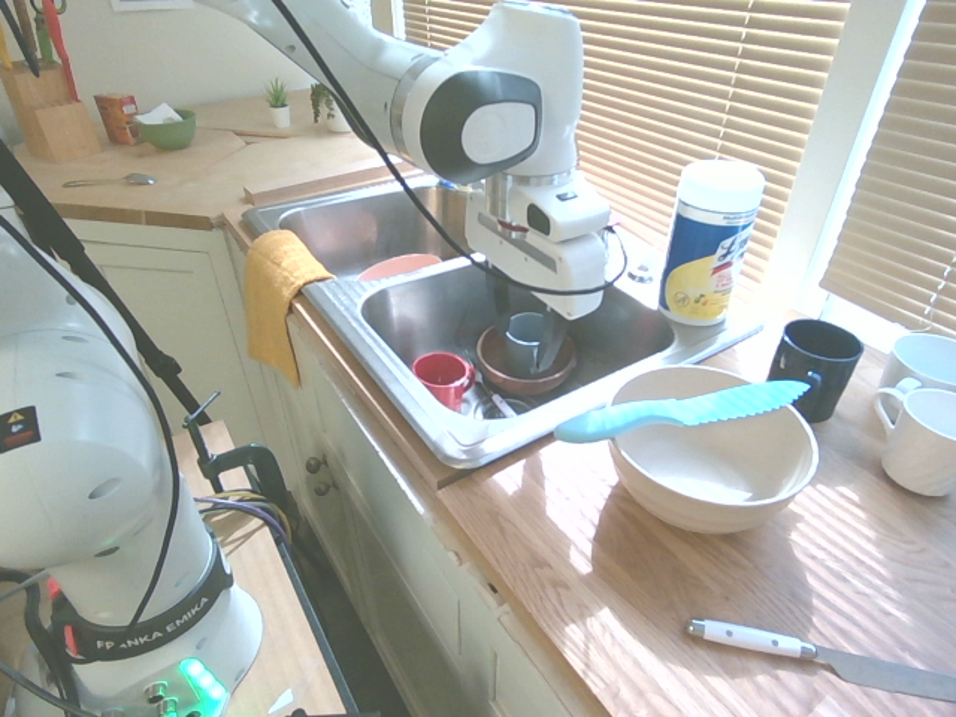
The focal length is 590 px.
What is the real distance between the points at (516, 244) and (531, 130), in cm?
14.4
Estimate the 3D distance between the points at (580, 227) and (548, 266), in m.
0.057
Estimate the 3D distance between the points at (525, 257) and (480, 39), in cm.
20.4
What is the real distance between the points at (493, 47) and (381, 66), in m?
0.100
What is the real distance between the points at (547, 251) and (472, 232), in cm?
13.9
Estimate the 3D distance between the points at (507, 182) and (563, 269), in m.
0.094
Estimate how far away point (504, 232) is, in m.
0.611
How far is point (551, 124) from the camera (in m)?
0.495
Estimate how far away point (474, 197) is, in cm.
63.6
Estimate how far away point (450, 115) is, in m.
0.430
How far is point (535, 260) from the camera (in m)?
0.572
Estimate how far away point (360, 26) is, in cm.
48.0
